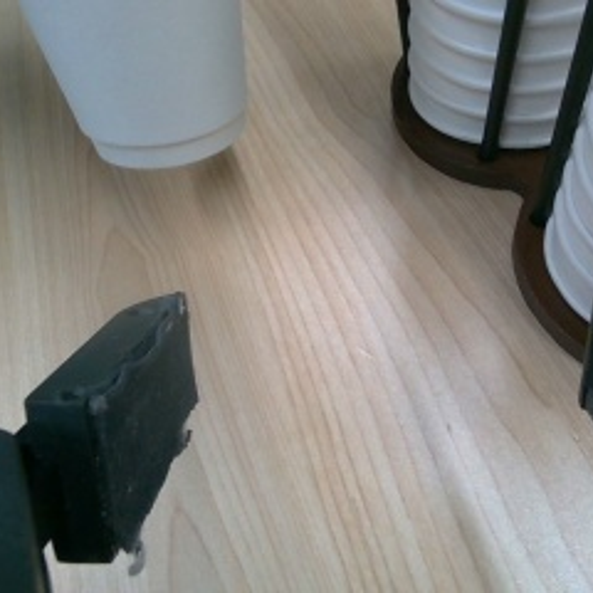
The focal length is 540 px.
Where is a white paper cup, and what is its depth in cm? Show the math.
Pixel: (144, 55)
Edge pixels: (60, 84), (245, 84)
Apparent span = 245 - 60 = 185 px
Actual span ≈ 6.4 cm
Distance from the camera = focal length × actual span / apparent span = 540 × 6.4 / 185 = 18.7 cm
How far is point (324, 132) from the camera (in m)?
0.255
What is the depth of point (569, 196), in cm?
16.9
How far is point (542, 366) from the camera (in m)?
0.188
